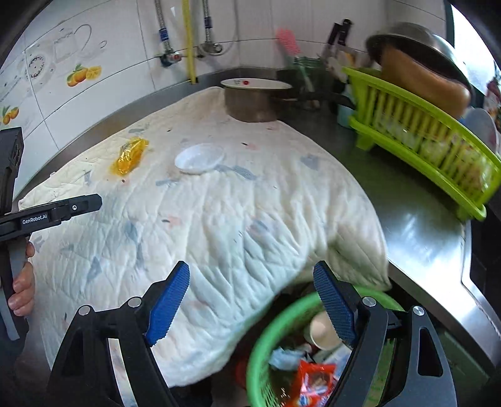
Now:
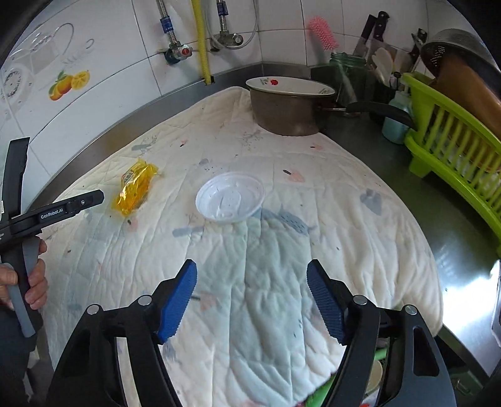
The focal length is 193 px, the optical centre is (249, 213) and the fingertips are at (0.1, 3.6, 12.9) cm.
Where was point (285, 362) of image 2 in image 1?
[226, 262]
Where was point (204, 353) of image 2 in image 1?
[166, 259]
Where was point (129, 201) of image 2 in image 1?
[126, 163]
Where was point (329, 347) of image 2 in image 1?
[264, 255]
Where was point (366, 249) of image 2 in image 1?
[296, 186]
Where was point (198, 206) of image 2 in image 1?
[176, 163]
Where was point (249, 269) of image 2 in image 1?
[207, 200]
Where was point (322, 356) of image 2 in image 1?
[259, 262]
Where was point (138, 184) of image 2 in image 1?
[133, 153]
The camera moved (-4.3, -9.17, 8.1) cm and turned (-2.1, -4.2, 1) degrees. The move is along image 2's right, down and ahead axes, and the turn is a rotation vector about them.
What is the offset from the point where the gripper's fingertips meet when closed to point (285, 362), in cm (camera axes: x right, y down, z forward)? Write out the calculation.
In image 1: (226, 262)
Lens distortion: too large to triangulate
Depth by eye ≈ 14.1 cm
Right of the camera ≈ 3.4 cm
Down from the camera ≈ 14.3 cm
Offset = (right, down, depth) − fingertips = (3.4, 14.3, 14.1) − (0.1, 3.6, 12.9) = (3.3, 10.7, 1.2) cm
If I closed now, would that point be between the fingertips? no
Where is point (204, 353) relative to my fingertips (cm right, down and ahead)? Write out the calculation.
In image 1: (166, 259)
Lens distortion: too large to triangulate
Depth by eye ≈ 15.7 cm
Right of the camera ≈ -4.7 cm
Down from the camera ≈ 14.6 cm
Offset = (right, down, depth) − fingertips = (-4.7, 14.6, 15.7) − (0.1, 3.6, 12.9) = (-4.8, 11.0, 2.8) cm
If I closed now, would that point be between the fingertips? no
